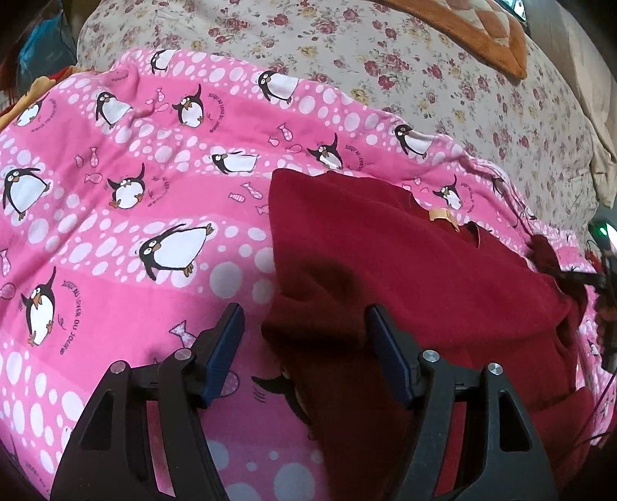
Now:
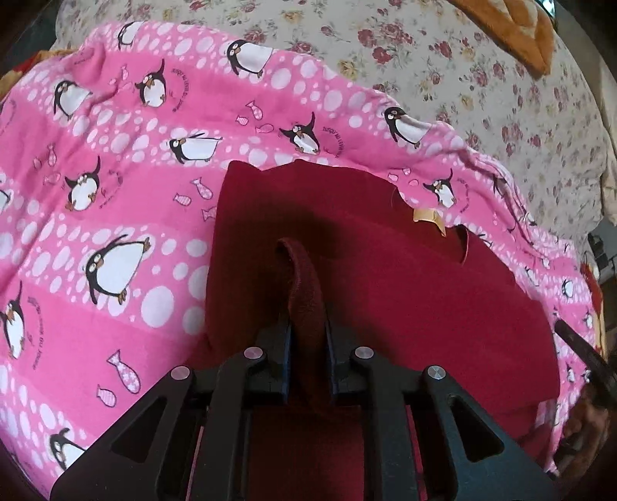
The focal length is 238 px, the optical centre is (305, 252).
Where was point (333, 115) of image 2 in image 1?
[353, 134]
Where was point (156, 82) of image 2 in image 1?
[194, 104]
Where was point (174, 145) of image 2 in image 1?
[217, 158]
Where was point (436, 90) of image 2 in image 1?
[433, 108]
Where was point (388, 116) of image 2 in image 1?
[398, 133]
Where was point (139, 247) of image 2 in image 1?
[201, 231]
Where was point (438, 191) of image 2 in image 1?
[446, 196]
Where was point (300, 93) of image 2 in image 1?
[324, 117]
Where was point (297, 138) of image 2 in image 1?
[322, 157]
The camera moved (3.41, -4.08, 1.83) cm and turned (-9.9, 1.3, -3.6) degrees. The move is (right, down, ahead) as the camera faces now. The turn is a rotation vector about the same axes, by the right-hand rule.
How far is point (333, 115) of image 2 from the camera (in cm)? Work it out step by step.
Match in image 1: (353, 134)
Lens distortion: too large to triangulate
Depth ≈ 21.8 cm
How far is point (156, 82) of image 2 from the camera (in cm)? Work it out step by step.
Match in image 1: (194, 104)
Lens distortion: too large to triangulate
Depth ≈ 17.4 cm
